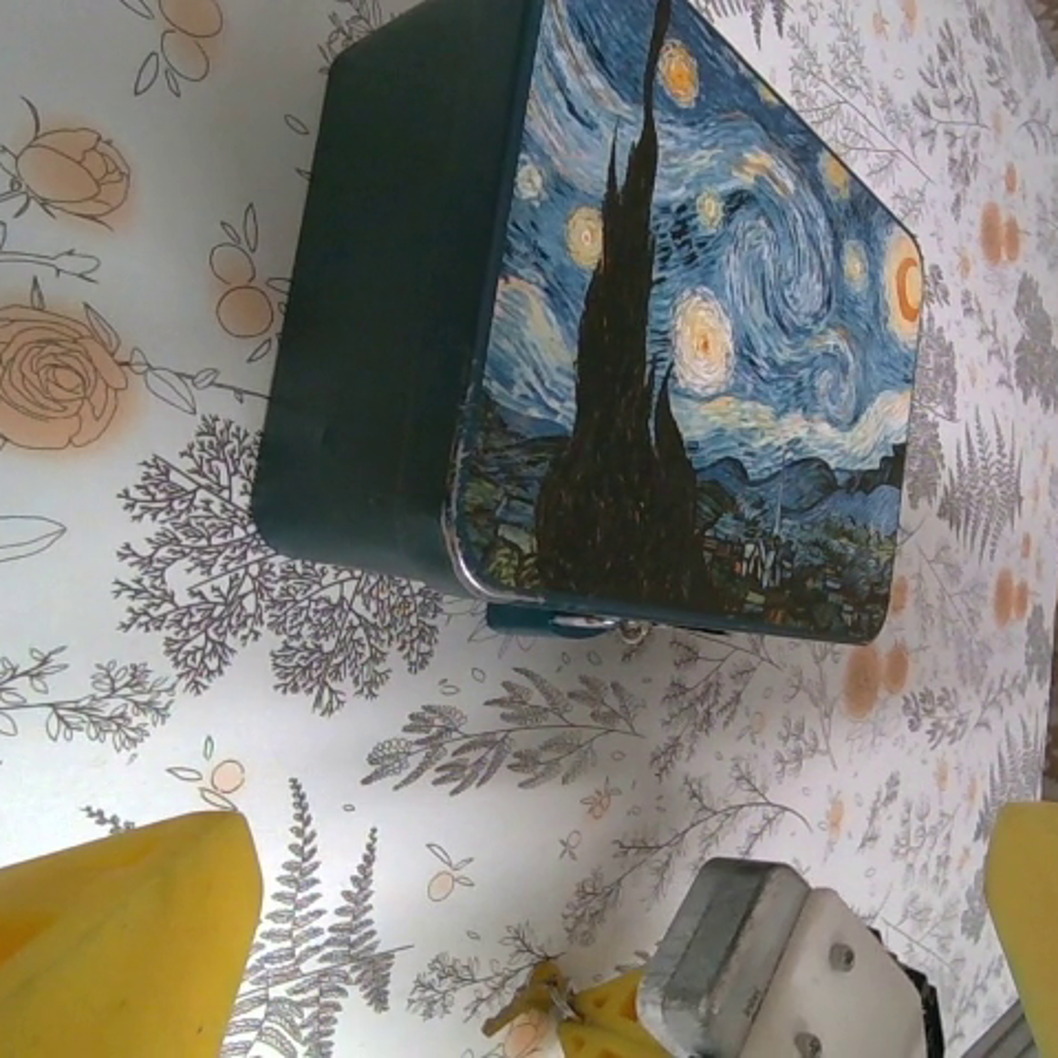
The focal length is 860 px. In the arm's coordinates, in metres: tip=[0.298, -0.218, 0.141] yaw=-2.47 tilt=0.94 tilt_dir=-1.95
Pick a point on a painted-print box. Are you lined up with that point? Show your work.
Painted-print box: pixel (713, 329)
Where the gripper would land if it went straight down: (153, 691)
Offset right in the picture ≈ 0.090 m
Offset up in the picture ≈ 0.074 m
Picture right, in the arm's axes = (cos(yaw), sin(yaw)) = (cos(-2.47), sin(-2.47)) = (-0.783, -0.622)
Picture up, in the arm's axes = (-sin(yaw), cos(yaw)) = (0.622, -0.783)
Move = offset right × picture right + offset up × picture up = 0.090 × (-0.783, -0.622) + 0.074 × (0.622, -0.783) = (-0.024, -0.114) m
Target = tip + move = (0.298, -0.218) + (-0.024, -0.114) = (0.274, -0.332) m
Length of the move = √((-0.024)² + (-0.114)²) = 0.116 m
Lined up (within 0.02 m)? 0.116 ≥ 0.02, so no
